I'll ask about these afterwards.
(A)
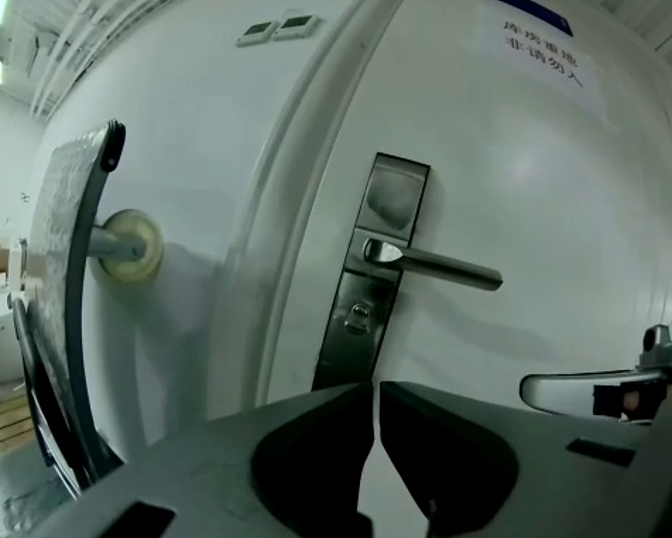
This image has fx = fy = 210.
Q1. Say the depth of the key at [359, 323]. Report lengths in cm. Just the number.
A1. 23.7

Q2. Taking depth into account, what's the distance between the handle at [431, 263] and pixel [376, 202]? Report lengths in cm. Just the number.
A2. 10.5

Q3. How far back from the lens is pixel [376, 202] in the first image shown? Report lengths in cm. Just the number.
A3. 23.9

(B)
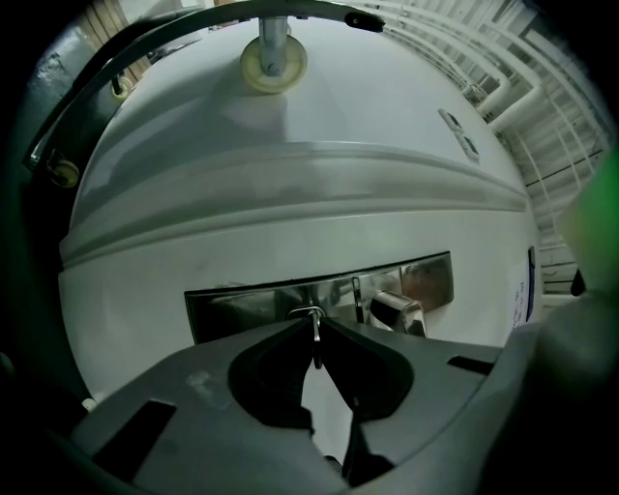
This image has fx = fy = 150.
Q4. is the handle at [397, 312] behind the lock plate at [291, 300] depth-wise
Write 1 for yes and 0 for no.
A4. 0

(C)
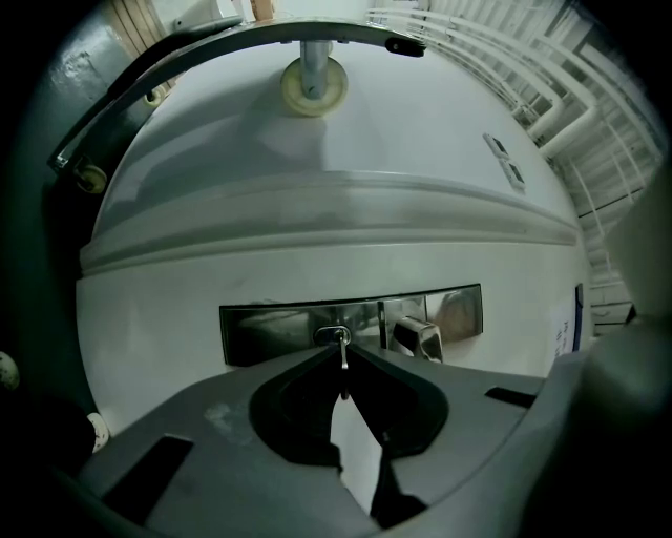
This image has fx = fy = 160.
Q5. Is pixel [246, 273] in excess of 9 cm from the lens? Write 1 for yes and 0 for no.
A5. 1

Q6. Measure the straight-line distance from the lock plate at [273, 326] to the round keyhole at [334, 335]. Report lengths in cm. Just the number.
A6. 6.2

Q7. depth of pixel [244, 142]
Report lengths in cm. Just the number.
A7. 23.0

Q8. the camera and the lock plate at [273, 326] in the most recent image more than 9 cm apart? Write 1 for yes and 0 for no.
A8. 1

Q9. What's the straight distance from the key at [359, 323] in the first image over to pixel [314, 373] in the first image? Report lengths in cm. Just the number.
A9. 9.1

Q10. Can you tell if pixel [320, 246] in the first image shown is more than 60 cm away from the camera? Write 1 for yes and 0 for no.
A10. 0

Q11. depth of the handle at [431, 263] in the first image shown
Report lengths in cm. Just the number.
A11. 17.1

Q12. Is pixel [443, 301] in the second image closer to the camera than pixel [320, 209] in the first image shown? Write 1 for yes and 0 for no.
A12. 1

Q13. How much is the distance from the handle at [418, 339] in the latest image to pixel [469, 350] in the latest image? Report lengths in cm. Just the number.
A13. 13.6

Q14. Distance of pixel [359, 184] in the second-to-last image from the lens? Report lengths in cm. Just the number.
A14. 16.6

